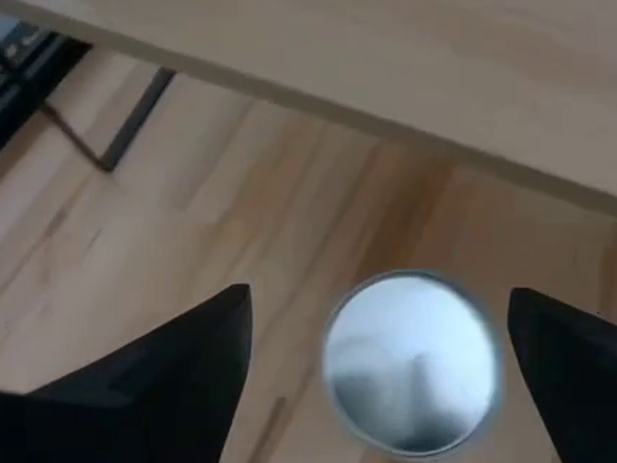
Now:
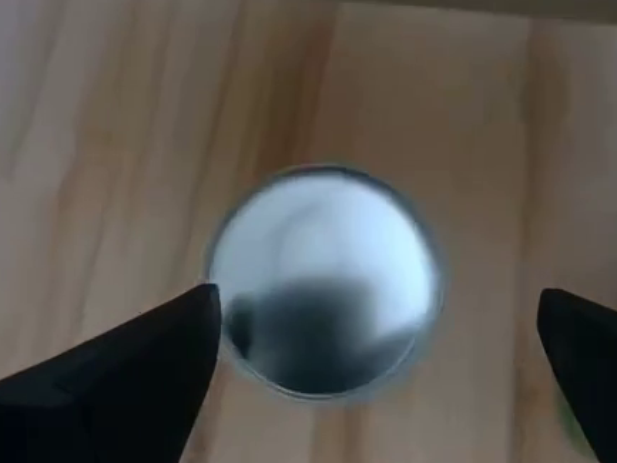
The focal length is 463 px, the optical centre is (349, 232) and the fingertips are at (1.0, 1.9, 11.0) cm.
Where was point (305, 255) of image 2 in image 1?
[394, 337]
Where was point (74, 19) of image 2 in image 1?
[252, 121]
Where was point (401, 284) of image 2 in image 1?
[468, 376]
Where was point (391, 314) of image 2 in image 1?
[457, 396]
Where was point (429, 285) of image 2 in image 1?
[492, 383]
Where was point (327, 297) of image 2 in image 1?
[405, 372]
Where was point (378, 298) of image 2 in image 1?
[446, 380]
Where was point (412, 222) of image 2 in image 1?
[483, 326]
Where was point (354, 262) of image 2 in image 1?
[429, 349]
